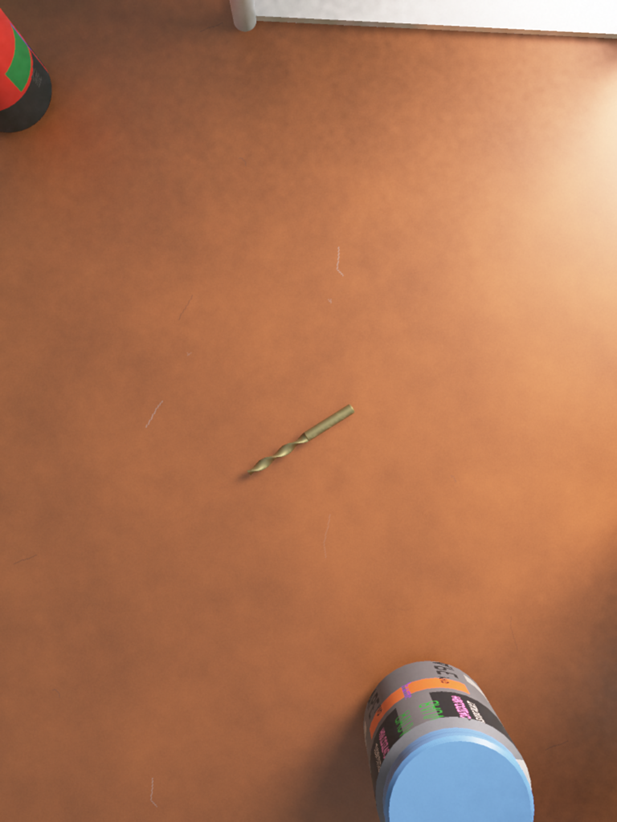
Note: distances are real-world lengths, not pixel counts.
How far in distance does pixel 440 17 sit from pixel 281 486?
1.006ft

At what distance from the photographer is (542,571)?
0.582 metres

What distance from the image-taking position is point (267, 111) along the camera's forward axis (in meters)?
0.581

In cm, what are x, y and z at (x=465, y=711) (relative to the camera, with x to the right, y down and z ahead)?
(8.2, 15.6, 48.3)

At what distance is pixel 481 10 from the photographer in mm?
573

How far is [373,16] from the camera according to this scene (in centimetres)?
57.3

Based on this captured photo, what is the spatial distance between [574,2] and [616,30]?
0.031 metres

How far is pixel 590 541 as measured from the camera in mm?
582

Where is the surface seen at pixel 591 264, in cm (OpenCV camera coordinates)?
(17.7, -9.2, 58.1)

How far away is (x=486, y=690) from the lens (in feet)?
1.911

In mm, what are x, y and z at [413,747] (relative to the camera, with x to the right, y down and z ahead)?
(52, 166, 459)

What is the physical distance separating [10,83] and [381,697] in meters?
0.410

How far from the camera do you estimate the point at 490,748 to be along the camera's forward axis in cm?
45.3

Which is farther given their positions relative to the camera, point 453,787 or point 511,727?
point 511,727

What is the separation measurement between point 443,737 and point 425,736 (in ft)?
0.038

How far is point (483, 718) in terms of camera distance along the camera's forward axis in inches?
18.99

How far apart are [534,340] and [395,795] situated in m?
0.283

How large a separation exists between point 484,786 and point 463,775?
1.1cm

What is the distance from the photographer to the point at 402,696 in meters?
0.525

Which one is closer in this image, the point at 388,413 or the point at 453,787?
the point at 453,787
